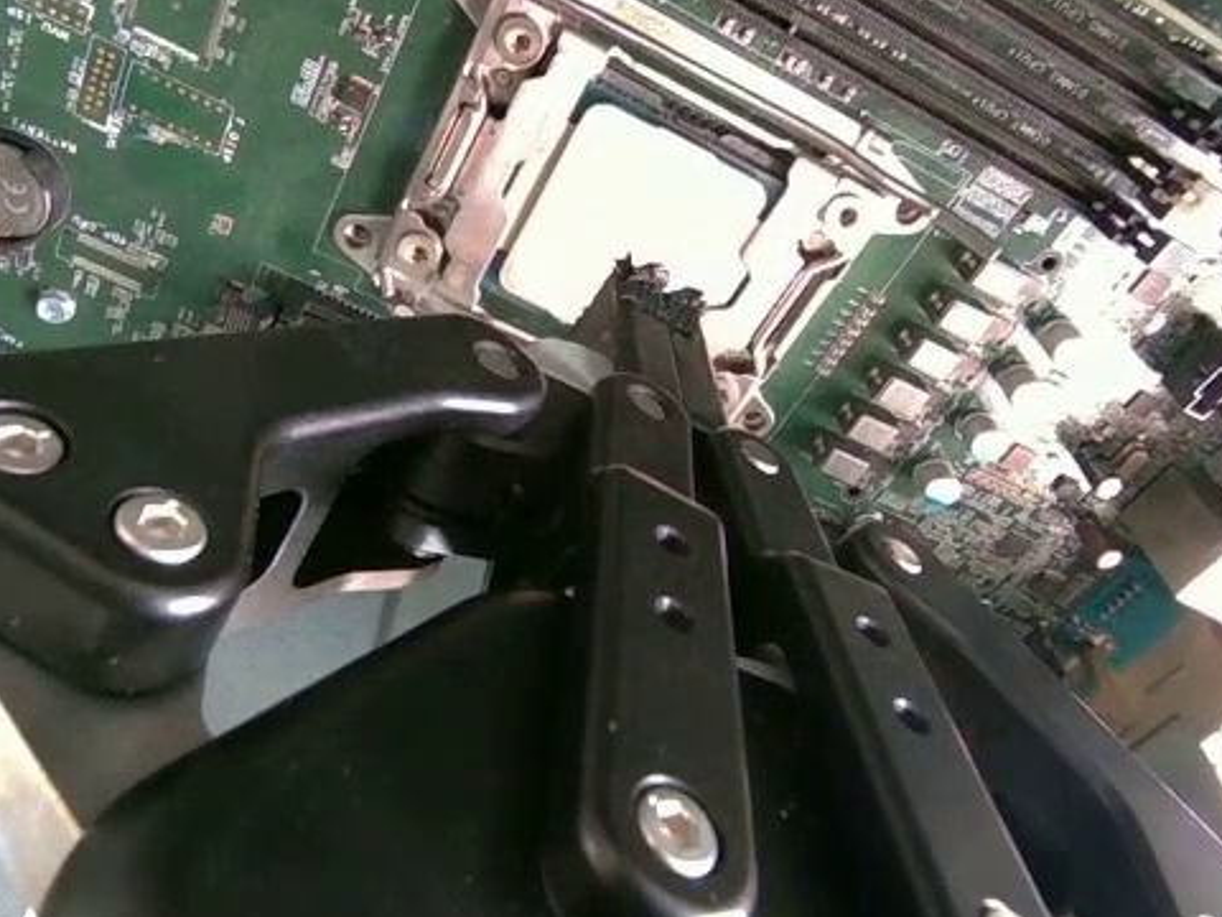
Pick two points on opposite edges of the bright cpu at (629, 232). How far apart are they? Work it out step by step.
Actual span ≈ 4.3 cm
Edges: (541, 186), (735, 288)
Span in pixels = sqrt((735 - 541)^2 + (288 - 186)^2) = 219 px
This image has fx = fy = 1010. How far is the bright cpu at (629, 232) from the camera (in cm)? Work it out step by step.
Distance from the camera = focal length * actual span / span in pixels = 1010 * 4.3 / 219 = 19.8 cm
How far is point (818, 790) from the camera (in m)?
0.081
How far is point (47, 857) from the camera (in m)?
0.063
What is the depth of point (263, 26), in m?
0.183
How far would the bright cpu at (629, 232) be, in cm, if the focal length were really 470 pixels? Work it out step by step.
Distance from the camera = focal length * actual span / span in pixels = 470 * 4.3 / 219 = 9.2 cm
